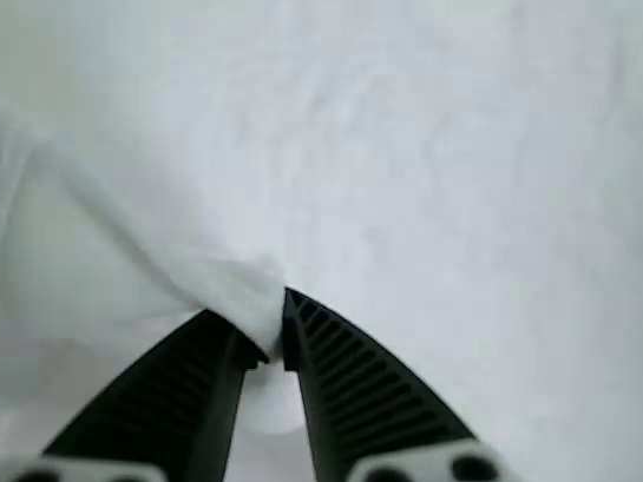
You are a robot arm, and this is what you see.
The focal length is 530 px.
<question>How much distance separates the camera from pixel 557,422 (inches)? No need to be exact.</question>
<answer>10 inches</answer>
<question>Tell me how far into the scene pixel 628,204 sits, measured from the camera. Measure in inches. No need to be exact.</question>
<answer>9 inches</answer>
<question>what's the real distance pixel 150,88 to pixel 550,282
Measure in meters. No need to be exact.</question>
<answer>0.18 meters</answer>
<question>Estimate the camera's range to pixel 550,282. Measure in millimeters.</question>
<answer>231 millimeters</answer>
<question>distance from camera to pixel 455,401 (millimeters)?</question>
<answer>253 millimeters</answer>
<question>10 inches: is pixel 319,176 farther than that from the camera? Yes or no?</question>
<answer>No</answer>
